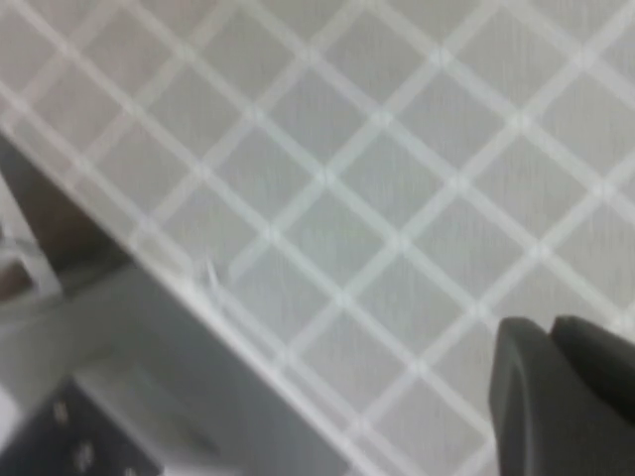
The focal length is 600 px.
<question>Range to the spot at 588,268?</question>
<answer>About 25.2 cm from the camera.</answer>
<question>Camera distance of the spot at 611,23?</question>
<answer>I'd say 25.2 cm.</answer>
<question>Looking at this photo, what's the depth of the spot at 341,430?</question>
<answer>About 27.0 cm from the camera.</answer>
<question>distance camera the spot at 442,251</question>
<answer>Its depth is about 26.2 cm.</answer>
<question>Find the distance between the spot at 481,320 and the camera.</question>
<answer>Roughly 25.9 cm from the viewpoint.</answer>
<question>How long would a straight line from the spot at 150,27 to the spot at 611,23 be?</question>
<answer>Somewhere around 20.4 cm.</answer>
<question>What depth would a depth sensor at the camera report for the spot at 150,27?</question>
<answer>Close to 28.5 cm.</answer>
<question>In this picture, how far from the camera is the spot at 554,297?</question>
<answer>Around 25.4 cm.</answer>
